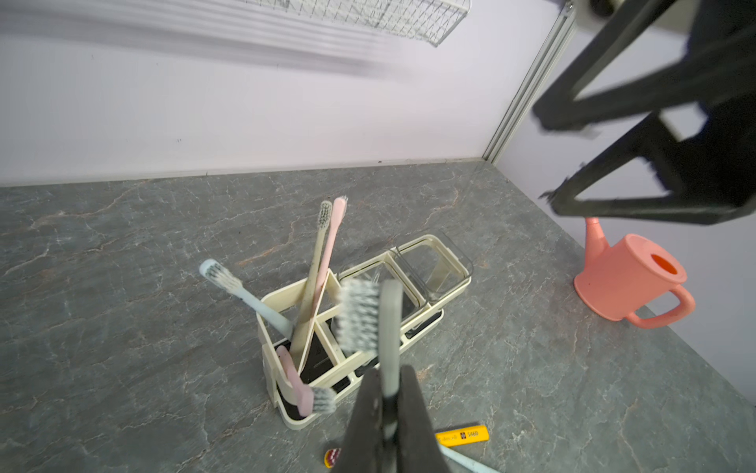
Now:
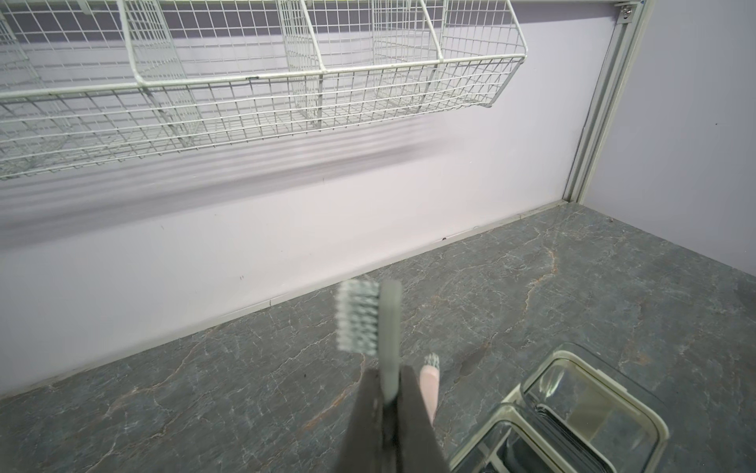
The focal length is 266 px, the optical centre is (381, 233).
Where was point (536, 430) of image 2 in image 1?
[399, 267]
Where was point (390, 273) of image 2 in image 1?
[326, 176]
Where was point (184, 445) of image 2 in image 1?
[124, 260]
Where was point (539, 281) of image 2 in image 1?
[441, 208]
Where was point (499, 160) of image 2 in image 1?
[440, 104]
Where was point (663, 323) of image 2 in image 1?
[506, 249]
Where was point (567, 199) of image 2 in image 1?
[485, 158]
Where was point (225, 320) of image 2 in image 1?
[159, 176]
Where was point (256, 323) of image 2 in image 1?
[193, 186]
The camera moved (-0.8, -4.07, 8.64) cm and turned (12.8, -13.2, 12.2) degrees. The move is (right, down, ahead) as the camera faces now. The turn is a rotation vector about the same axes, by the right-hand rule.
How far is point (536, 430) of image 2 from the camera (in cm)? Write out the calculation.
In image 1: (399, 267)
Lens distortion: small, but non-square pixels can throw off triangulation
Depth by eye ≈ 18.4 cm
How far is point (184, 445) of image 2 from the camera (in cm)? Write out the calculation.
In image 1: (124, 260)
Lens distortion: small, but non-square pixels can throw off triangulation
Depth by eye ≈ 27.4 cm
